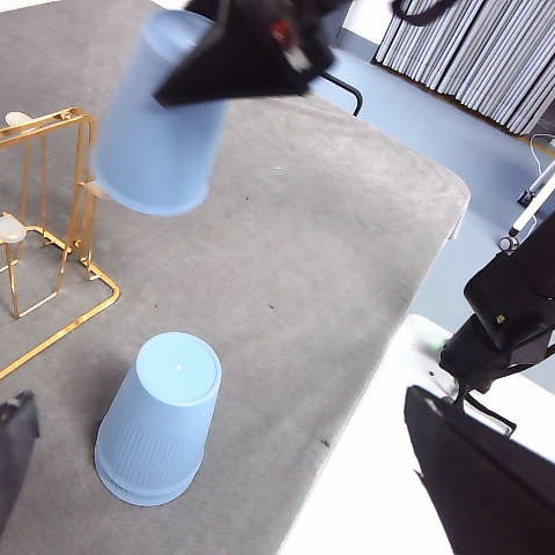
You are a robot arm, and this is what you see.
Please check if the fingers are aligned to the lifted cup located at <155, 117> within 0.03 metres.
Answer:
No.
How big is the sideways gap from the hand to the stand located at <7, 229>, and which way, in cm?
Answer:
14.7 centimetres left.
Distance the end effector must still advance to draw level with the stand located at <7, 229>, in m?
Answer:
Approx. 0.241 metres.
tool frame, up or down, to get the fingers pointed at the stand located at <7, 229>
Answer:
Down.
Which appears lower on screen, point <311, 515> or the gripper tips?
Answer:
Point <311, 515>.
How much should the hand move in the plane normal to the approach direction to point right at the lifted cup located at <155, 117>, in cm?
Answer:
4.0 centimetres left, 5.1 centimetres up.
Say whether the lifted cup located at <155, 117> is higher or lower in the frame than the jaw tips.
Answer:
Higher.
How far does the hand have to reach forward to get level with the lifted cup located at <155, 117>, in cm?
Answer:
Approx. 21.4 centimetres.
